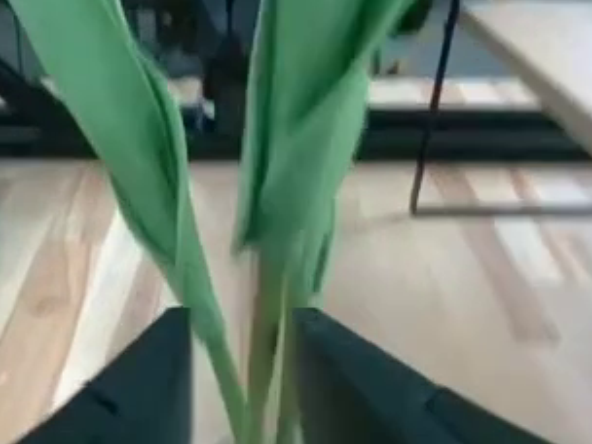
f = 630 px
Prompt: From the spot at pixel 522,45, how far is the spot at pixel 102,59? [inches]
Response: approx. 9.9 inches

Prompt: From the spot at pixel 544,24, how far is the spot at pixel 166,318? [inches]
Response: approx. 12.1 inches

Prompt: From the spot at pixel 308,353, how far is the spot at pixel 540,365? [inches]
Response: approx. 11.2 inches

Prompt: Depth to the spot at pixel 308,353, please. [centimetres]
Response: approx. 9.1 centimetres

